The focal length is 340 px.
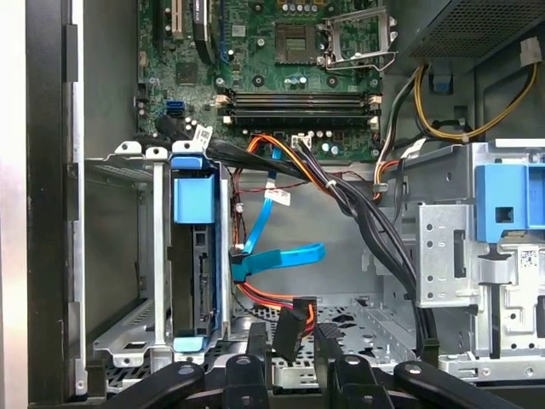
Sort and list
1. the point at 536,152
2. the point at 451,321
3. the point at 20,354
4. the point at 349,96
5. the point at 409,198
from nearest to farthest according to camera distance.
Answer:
the point at 20,354, the point at 536,152, the point at 451,321, the point at 409,198, the point at 349,96

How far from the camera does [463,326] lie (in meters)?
0.210

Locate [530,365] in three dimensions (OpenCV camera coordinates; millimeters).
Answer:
(153, 92, 196)

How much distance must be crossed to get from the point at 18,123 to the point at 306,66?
25.8cm

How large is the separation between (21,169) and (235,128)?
197 millimetres

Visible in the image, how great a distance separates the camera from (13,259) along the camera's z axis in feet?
0.576

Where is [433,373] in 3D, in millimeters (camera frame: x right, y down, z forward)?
(53, 53, 108)

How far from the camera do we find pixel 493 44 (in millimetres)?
294

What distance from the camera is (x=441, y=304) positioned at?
0.198m

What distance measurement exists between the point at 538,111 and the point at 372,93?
13.8 cm

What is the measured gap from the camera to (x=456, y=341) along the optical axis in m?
0.217

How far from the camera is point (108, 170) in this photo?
24.6 centimetres

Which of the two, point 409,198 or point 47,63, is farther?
point 409,198

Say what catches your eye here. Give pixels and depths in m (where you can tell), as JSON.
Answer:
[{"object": "small black cable plug", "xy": [291, 322]}, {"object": "flat blue data cable", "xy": [281, 256]}, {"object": "grey metal drive cage", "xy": [129, 333], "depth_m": 0.222}]

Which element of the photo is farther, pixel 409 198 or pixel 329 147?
pixel 329 147

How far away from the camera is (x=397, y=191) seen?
0.904 ft

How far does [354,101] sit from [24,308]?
0.310m

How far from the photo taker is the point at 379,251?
0.776ft
